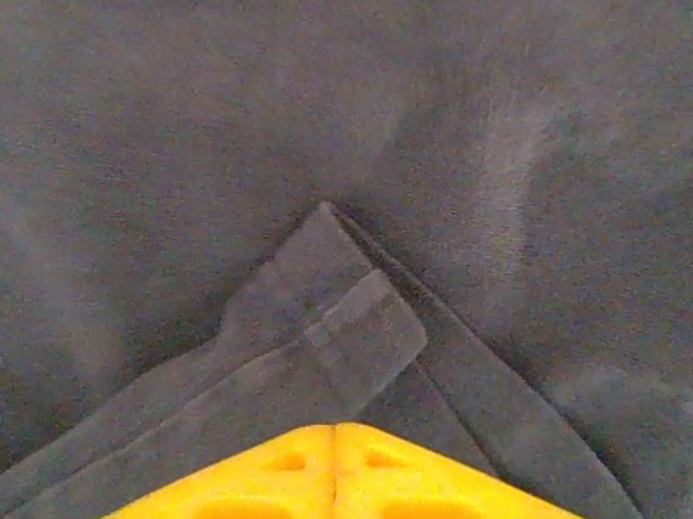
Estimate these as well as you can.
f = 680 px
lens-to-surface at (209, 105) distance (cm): 16.2
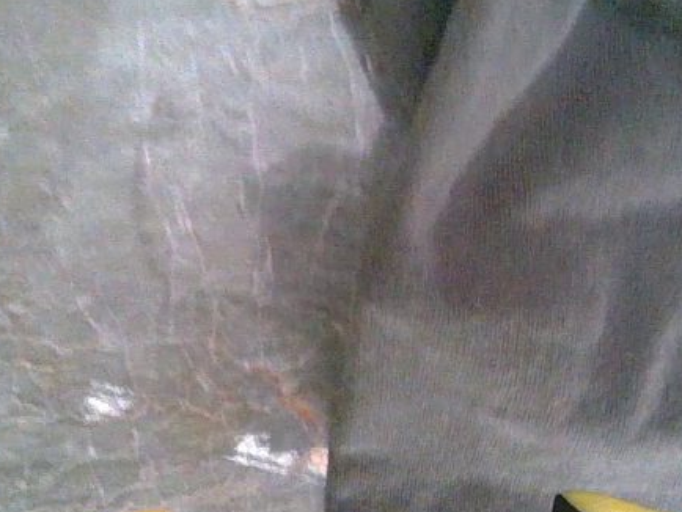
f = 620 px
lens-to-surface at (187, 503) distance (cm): 13.5
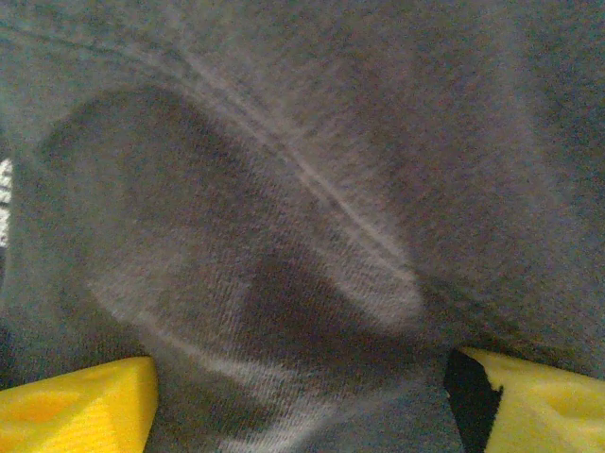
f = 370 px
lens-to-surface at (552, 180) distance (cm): 8.3
